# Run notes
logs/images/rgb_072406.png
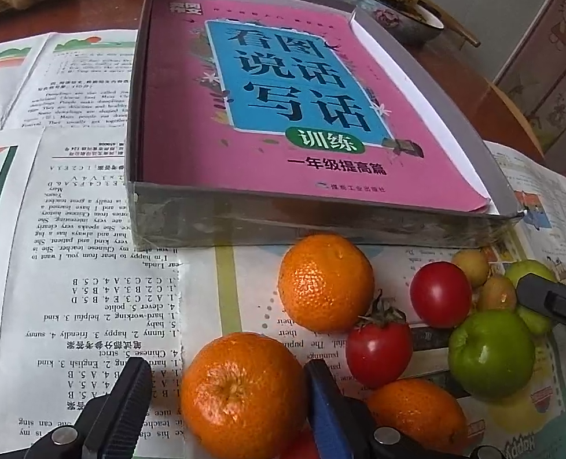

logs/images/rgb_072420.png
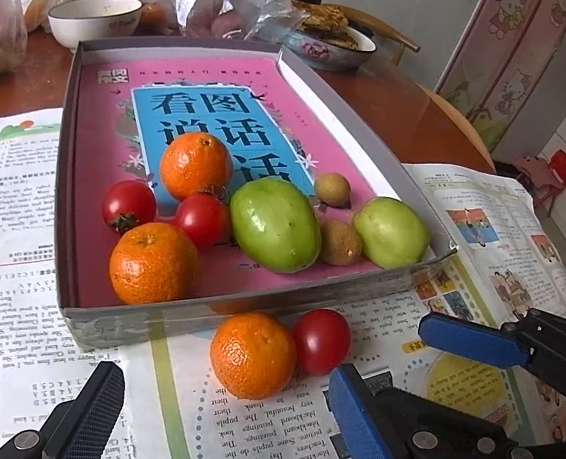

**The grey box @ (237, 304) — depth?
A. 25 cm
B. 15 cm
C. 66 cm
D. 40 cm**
B

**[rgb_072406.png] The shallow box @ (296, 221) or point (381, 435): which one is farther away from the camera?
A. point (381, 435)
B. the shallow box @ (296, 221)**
B

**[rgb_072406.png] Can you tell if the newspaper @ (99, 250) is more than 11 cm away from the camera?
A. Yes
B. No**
A

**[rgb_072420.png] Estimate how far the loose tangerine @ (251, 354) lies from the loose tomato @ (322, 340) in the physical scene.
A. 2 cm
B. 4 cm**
B

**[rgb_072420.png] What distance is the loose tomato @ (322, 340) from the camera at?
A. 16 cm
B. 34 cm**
A

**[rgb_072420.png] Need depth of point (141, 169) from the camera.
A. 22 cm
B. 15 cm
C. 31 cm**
A

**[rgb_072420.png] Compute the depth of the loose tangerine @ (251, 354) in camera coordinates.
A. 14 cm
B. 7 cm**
A

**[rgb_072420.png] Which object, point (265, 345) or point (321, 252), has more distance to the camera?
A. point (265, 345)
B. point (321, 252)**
B

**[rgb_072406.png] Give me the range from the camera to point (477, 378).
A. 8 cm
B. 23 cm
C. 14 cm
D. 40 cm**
C

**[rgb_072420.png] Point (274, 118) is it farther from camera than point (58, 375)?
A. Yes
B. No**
A

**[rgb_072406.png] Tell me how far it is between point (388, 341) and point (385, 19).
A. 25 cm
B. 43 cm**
B

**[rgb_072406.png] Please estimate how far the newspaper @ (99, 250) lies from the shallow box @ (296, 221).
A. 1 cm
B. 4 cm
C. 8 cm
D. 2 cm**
C

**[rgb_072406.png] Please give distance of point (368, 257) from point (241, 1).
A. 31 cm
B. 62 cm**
A

